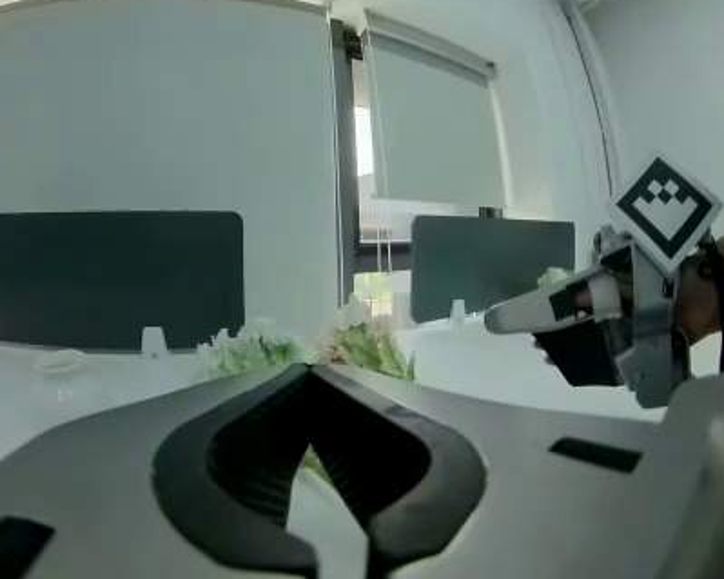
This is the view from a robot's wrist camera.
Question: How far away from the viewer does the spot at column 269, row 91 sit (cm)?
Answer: 55.4 cm.

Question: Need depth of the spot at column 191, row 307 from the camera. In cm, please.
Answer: 40.6 cm.

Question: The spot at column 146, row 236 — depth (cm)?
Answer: 34.8 cm.

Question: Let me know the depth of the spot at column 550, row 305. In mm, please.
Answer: 193 mm.

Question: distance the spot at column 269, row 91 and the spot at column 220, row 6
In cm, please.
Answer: 32.3 cm.

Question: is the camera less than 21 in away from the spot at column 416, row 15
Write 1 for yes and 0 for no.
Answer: 0

